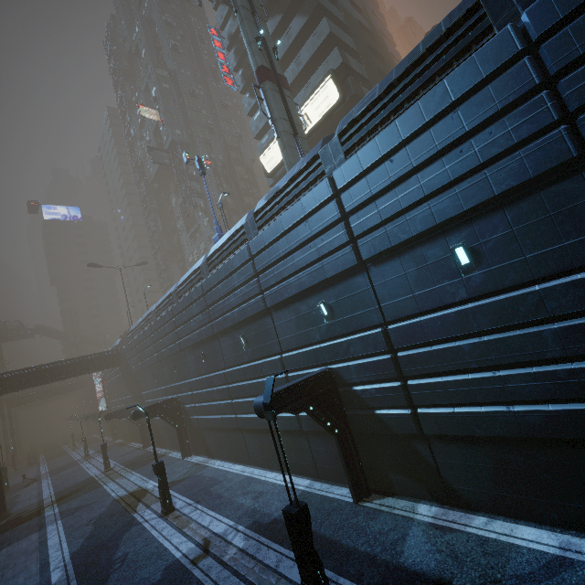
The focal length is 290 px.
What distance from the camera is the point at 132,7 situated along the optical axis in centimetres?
5797

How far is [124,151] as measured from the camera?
79.1 meters

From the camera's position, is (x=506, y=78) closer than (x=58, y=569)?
Yes

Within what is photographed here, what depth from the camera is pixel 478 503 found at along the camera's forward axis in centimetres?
863

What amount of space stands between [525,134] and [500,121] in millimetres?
688

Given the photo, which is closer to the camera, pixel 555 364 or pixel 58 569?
pixel 555 364

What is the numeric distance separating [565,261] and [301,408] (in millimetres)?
8645

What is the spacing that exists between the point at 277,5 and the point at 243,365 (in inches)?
1295

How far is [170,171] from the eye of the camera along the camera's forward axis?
5312 centimetres

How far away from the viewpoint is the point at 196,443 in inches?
932

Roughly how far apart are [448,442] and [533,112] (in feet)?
29.9

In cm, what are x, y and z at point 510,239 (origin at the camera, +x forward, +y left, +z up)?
(741, -552, 133)

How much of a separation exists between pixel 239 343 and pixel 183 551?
30.5 ft

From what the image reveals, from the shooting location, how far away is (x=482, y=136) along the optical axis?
7430 mm

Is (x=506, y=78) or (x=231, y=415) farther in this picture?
(x=231, y=415)

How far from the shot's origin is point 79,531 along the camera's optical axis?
1600cm

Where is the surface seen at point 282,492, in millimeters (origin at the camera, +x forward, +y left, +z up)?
(13422, 440, -9165)

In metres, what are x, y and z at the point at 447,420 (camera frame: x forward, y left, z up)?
(8.82, -4.67, -3.87)

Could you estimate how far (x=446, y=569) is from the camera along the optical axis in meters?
7.16

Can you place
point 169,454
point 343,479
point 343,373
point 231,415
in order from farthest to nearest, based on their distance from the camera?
1. point 169,454
2. point 231,415
3. point 343,479
4. point 343,373

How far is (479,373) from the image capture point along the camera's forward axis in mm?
8125

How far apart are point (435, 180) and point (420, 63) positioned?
3.77 m

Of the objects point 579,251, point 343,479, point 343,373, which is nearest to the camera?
point 579,251
